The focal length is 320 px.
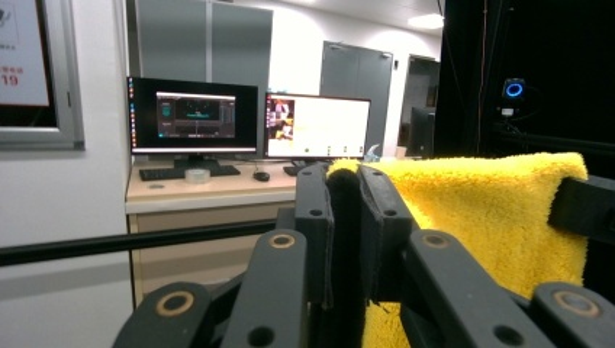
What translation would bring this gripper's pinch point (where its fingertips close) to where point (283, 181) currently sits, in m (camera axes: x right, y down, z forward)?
(-0.124, 0.029, 1.370)

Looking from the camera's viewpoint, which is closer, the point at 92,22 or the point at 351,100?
the point at 92,22

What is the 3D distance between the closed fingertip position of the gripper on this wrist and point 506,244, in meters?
0.077

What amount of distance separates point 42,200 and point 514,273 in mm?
1272

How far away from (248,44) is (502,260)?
6.106 ft

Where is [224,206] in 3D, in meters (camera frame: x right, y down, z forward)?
(-0.339, 0.131, 1.272)

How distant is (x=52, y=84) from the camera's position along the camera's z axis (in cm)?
93.3

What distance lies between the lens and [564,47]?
1153 mm

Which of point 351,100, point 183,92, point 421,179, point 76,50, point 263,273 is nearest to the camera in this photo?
point 263,273

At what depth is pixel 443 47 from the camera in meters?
1.265

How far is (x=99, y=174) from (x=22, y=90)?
1.019 feet

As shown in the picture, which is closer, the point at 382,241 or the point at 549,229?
the point at 382,241

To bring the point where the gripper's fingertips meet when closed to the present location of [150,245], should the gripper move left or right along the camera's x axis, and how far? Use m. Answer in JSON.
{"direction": "left", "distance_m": 0.459}

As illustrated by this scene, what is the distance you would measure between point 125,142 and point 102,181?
252 mm

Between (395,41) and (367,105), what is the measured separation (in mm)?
3550

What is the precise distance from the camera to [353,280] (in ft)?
0.314

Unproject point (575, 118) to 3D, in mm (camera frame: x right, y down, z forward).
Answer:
(990, -208, 1157)

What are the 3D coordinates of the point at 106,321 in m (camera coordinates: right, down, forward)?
(-0.757, 0.553, 1.173)

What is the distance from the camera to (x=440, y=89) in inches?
51.20

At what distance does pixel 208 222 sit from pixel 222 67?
92.5cm

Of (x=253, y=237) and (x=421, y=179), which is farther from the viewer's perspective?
(x=253, y=237)

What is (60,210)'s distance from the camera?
102.3cm

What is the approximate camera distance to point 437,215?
0.125 m

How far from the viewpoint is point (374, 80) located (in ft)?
15.977

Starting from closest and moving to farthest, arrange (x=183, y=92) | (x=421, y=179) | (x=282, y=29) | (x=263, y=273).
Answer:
1. (x=263, y=273)
2. (x=421, y=179)
3. (x=183, y=92)
4. (x=282, y=29)

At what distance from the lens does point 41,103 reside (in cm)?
93.3

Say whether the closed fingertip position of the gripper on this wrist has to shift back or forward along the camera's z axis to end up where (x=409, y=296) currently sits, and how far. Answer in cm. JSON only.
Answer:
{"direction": "back", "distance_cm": 4.1}
